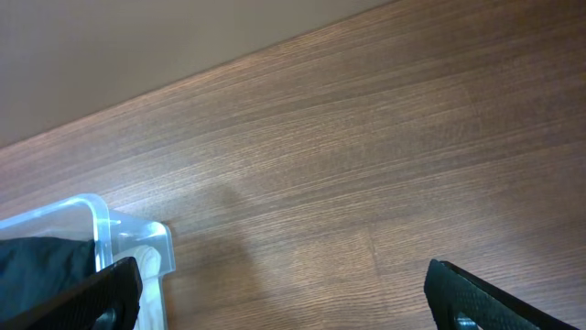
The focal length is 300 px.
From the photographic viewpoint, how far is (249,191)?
0.39m

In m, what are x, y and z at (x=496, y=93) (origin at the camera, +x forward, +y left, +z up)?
(0.361, -0.253, 0.086)

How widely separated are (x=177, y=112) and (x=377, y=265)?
0.35 metres

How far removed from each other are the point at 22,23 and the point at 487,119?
52.5 cm

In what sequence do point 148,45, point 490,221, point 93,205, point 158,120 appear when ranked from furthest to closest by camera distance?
point 158,120 > point 148,45 > point 490,221 > point 93,205

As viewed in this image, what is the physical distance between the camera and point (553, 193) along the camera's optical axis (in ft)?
1.06

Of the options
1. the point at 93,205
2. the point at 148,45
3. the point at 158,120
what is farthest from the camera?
the point at 158,120

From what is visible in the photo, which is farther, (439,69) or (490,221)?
(439,69)

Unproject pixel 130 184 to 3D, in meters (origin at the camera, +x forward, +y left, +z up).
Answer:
(0.429, 0.232, -0.030)

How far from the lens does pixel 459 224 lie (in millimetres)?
334

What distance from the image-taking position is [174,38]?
379 millimetres

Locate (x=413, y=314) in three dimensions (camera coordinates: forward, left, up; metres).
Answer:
(0.321, -0.134, -0.164)

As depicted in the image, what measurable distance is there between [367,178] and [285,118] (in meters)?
0.14

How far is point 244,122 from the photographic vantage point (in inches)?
16.42

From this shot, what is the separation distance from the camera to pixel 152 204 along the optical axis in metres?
0.41

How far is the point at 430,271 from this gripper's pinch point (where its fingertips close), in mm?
45

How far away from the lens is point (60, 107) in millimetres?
441

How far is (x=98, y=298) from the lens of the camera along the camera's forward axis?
0.239ft

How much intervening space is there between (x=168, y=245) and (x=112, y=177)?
5.56 inches

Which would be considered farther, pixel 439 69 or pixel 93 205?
pixel 439 69

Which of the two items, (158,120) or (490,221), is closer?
(490,221)

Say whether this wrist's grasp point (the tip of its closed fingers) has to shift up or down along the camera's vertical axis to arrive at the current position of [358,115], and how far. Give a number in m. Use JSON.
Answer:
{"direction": "up", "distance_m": 0.099}

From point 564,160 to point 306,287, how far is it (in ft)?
1.06

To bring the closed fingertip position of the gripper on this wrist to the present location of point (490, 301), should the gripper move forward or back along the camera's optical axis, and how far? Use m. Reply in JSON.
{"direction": "back", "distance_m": 0.027}

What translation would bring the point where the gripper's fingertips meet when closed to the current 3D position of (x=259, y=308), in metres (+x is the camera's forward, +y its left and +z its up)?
(0.259, 0.037, -0.138)

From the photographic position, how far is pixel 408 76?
1.272ft

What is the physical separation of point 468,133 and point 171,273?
0.41 meters
